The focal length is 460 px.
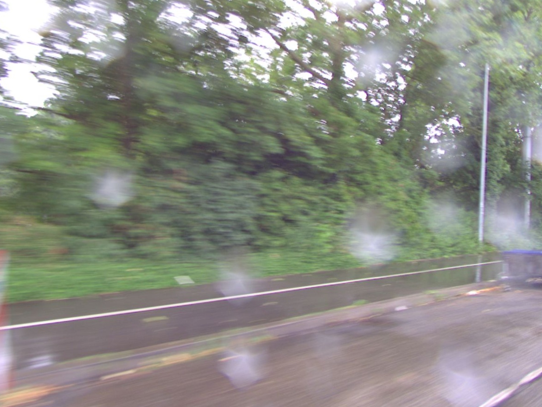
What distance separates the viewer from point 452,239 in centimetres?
1701

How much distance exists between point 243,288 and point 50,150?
207 inches

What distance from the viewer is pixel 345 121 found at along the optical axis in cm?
1324

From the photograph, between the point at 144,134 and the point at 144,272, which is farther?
the point at 144,134

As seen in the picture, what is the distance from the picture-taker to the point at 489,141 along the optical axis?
2298 centimetres

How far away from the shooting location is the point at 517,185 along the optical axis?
27.1 m

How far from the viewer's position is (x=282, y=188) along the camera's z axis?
47.0 feet

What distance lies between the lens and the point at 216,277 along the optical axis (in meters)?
9.40

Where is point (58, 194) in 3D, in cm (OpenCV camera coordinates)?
(-420, -18, 874)

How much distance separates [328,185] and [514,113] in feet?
58.3

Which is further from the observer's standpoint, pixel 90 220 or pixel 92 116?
pixel 92 116

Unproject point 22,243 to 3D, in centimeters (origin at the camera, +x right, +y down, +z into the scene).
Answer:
(-434, 67, 767)

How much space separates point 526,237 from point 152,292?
67.3 feet

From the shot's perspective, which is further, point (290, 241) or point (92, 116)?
point (290, 241)

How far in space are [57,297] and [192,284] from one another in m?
2.63

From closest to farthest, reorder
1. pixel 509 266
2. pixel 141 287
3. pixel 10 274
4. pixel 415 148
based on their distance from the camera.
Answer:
pixel 10 274, pixel 141 287, pixel 509 266, pixel 415 148

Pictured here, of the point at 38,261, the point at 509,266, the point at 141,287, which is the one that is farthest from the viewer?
the point at 509,266

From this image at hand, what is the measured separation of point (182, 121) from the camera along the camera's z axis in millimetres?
10133

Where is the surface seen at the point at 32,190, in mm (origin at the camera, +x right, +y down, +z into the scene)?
(-4848, -259, 8987)

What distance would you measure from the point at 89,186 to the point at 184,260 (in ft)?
7.75

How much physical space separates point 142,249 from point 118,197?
43.3 inches

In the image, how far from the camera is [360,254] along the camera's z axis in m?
13.3

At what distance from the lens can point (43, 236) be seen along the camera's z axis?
7.65 metres
